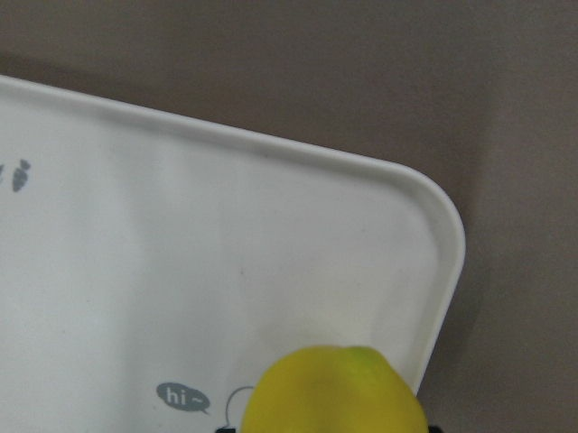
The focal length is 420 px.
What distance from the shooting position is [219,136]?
16.7cm

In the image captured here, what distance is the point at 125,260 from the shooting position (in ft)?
0.640

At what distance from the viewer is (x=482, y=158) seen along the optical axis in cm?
15.8

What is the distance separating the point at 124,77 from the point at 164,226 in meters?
0.065

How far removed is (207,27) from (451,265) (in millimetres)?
131

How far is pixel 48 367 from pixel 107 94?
5.91 inches

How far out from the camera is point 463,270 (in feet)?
0.564

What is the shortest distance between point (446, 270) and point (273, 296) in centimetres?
7.5

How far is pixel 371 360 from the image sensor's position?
0.524 feet

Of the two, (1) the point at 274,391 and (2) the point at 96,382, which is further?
(2) the point at 96,382

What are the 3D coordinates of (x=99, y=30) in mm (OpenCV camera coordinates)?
(-77, -75, 168)

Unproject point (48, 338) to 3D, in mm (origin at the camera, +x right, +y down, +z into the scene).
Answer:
(-126, 64, 217)

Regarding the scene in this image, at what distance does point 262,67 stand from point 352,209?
0.067 m

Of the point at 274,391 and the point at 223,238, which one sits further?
the point at 223,238

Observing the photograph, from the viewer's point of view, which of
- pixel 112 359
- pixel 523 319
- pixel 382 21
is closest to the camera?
pixel 382 21

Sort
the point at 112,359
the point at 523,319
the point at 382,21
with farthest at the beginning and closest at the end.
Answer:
the point at 112,359 > the point at 523,319 > the point at 382,21

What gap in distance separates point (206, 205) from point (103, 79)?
6.7cm

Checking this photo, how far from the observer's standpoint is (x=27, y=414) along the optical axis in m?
0.235

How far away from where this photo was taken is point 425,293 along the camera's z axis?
172 mm

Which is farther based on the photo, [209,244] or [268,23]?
[209,244]

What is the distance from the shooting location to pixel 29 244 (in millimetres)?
202

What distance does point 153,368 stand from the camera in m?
0.211

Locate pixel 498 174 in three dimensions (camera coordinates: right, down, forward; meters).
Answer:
(0.080, -0.015, 0.159)
